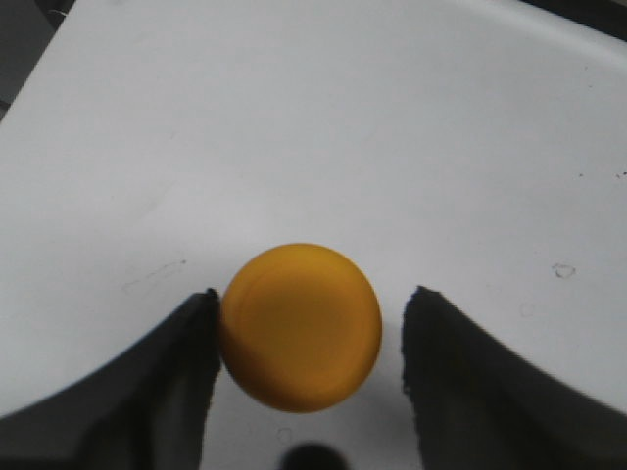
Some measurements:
how far away is the surface at <131, 441> from the camera in this shot
Measure in centimetres. -> 7 cm
What is the distance between the camera and the surface at <506, 25>? Measure in centimetres. -> 23 cm
Say how far the surface at <87, 163> is from the surface at <131, 441>. Measure in centimetres. -> 15 cm
If you measured from the camera, would the surface at <87, 163> or the surface at <164, 361> be closer? -> The surface at <164, 361>
